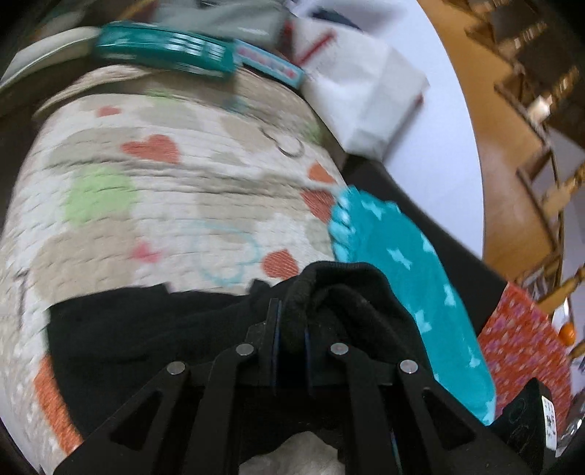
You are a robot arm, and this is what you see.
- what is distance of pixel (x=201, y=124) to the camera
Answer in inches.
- 13.5 in
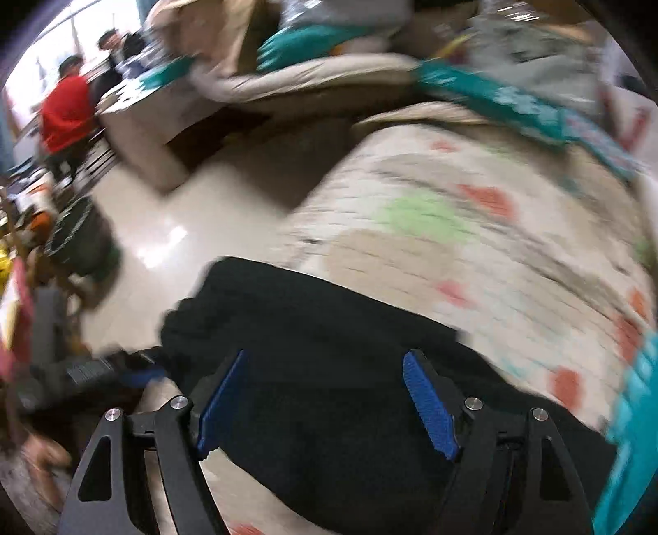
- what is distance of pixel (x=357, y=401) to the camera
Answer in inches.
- 7.1 in
